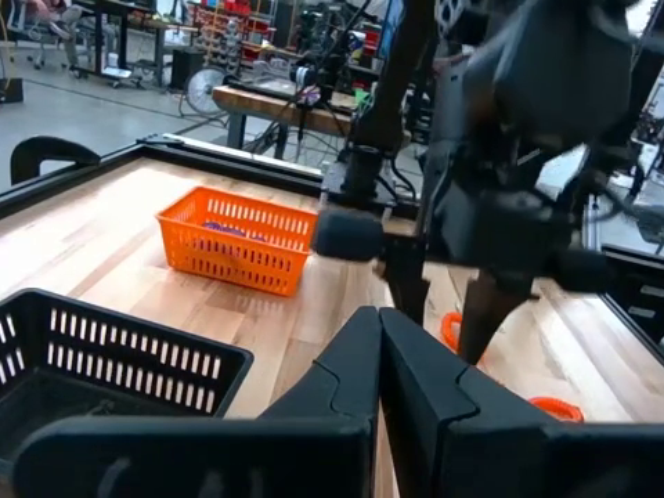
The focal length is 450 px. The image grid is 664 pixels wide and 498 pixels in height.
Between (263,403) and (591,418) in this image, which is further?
(591,418)

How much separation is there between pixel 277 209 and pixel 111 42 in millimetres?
4786

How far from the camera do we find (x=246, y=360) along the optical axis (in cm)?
27.1

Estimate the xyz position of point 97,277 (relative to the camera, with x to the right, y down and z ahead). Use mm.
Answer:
(-215, 26, 415)

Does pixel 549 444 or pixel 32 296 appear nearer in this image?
pixel 549 444

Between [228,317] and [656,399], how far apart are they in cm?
41.6

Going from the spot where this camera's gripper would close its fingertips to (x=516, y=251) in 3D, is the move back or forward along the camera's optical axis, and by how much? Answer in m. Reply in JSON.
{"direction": "forward", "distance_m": 0.123}

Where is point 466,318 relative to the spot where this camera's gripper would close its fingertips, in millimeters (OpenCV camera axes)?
(82, 29, 204)

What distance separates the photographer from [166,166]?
0.740 m

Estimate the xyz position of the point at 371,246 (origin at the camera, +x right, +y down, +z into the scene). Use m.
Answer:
(0.024, -0.001, 0.272)

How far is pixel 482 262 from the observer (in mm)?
236

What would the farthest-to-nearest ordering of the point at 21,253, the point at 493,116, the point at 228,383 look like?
the point at 21,253 → the point at 228,383 → the point at 493,116

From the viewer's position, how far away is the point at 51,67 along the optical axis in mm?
4489

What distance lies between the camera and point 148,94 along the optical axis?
4419mm

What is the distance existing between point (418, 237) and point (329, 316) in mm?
173

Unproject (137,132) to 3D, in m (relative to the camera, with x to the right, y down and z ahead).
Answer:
(-1.564, -0.942, 3.648)

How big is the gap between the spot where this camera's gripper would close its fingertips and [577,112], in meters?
0.161

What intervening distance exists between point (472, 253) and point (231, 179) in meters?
0.585

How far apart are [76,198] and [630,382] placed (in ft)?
2.154

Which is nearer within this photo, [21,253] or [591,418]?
[591,418]

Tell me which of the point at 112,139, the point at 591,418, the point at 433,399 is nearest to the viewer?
the point at 433,399

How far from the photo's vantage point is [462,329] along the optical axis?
1.029 feet

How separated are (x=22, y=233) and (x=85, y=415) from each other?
269mm

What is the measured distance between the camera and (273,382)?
336mm

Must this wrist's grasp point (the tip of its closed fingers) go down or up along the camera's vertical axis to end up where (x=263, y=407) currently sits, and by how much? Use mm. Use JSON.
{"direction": "down", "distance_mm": 90}

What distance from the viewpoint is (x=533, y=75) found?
7.86 inches

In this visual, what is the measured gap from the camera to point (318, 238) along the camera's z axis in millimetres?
271
